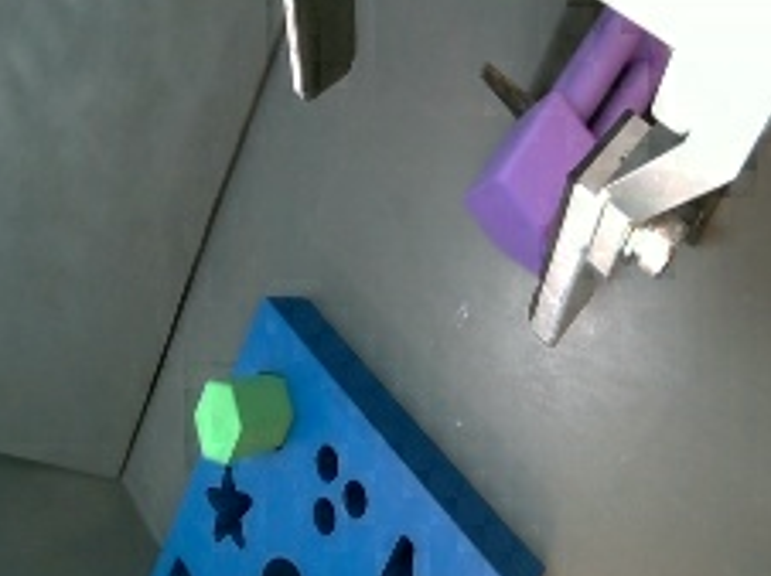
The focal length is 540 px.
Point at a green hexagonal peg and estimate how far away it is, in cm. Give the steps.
Location: (243, 417)
Opposite edges: (196, 426), (290, 412)
Apparent size = √((290 − 196)² + (426 − 412)²) = 95 px
True size ≈ 6.1 cm
Distance = focal length × true size ÷ apparent size = 540 × 6.1 ÷ 95 = 34.7 cm
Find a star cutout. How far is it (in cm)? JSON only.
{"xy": [230, 506], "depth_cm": 41.4}
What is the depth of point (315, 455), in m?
0.359
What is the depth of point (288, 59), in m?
0.446
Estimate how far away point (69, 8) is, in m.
0.403
